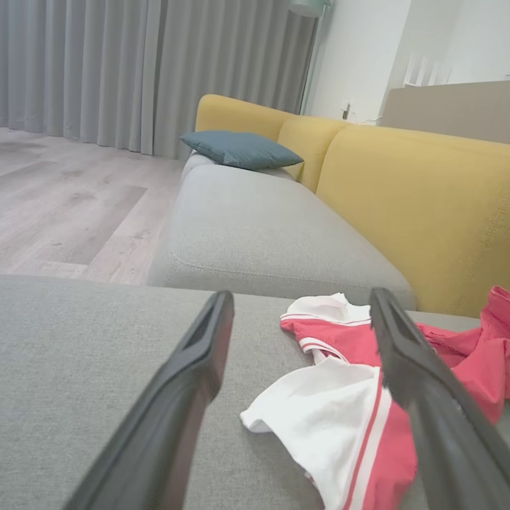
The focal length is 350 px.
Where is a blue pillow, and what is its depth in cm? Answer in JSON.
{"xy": [246, 151], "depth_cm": 166.6}
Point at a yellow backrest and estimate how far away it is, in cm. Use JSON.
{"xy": [477, 211], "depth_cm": 69.6}
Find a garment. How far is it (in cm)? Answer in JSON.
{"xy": [338, 422], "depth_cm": 26.1}
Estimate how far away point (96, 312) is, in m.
0.368
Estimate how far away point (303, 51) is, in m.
3.394
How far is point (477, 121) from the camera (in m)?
1.152
